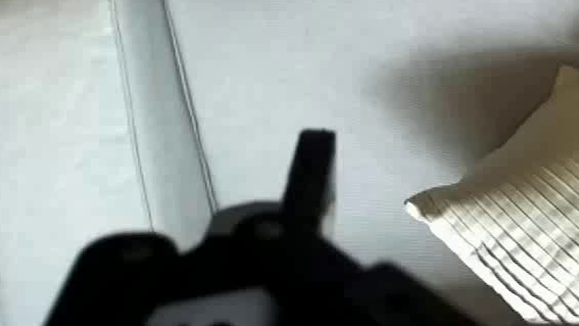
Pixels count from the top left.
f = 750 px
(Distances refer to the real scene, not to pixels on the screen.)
1. Point (505, 196) from point (495, 106), distance?
15.3 centimetres
2. From where the camera is, is point (505, 196) the more distant one compared to point (93, 212)? (Y/N)
N
3. I'd like the distance from the camera to point (162, 304).
10.7 centimetres
